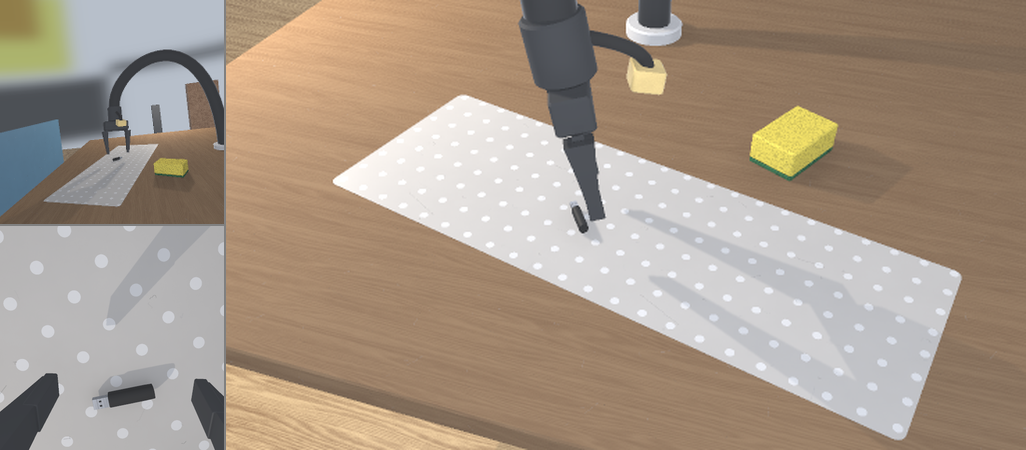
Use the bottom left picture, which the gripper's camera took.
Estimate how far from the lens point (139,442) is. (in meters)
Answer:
0.178m
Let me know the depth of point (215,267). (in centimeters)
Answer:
15.5cm
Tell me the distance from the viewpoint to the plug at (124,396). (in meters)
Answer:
0.157m
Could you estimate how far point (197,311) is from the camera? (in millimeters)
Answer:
160mm
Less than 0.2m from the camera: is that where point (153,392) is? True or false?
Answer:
True
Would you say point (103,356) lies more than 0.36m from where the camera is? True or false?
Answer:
False
